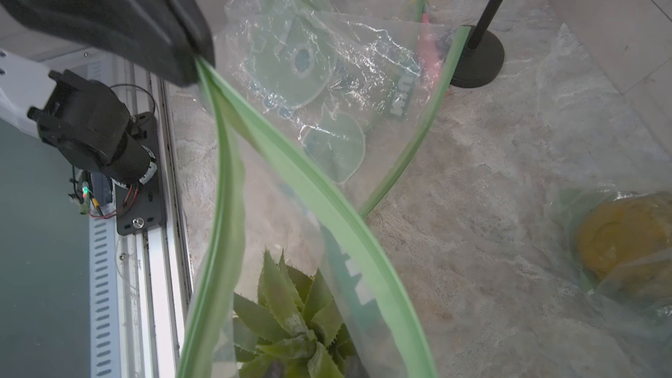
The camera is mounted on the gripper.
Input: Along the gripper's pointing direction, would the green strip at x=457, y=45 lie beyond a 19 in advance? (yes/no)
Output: No
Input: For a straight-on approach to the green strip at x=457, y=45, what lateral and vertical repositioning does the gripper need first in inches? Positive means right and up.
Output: [6.2, 4.7]
